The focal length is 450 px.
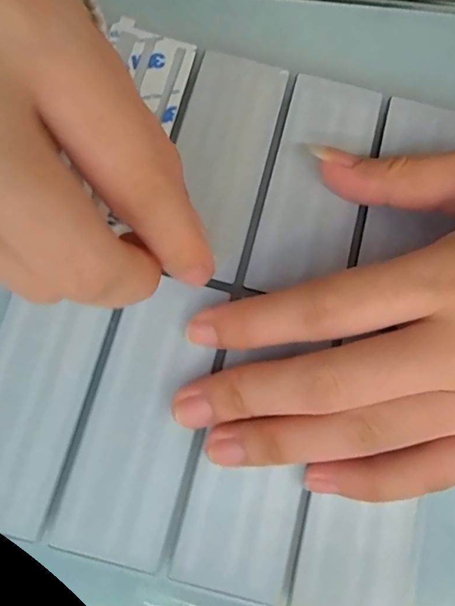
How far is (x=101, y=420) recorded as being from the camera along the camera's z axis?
14.9cm

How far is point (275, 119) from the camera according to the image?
0.177 m

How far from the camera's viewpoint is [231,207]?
170 mm

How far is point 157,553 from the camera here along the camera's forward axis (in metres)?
0.140

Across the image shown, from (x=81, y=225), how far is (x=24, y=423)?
85 mm

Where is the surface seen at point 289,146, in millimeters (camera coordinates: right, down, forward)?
(24, -62, 175)

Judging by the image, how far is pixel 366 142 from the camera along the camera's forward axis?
0.177m

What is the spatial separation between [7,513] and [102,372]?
0.167ft

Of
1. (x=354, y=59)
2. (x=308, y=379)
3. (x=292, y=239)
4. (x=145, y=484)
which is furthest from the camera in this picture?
(x=354, y=59)

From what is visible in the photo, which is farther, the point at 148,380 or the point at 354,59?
the point at 354,59

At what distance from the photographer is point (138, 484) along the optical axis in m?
0.145

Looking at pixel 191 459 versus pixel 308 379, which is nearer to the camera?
pixel 308 379

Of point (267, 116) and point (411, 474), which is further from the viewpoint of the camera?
point (267, 116)

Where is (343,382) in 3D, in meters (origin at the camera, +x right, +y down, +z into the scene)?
(0.032, 0.022, 0.121)

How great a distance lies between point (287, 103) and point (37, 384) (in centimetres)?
14.2

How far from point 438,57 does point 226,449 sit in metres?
0.208

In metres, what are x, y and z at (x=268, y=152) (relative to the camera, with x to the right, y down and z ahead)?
(0.016, -0.059, 0.174)

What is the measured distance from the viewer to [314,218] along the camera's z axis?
6.66 inches

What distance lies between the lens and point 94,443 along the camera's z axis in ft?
0.484

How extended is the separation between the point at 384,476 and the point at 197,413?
0.196ft

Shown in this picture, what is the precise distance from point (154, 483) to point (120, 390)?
32mm

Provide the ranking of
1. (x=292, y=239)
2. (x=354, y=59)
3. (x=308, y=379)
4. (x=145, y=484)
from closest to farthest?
(x=308, y=379) < (x=145, y=484) < (x=292, y=239) < (x=354, y=59)

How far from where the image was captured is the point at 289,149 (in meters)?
0.175
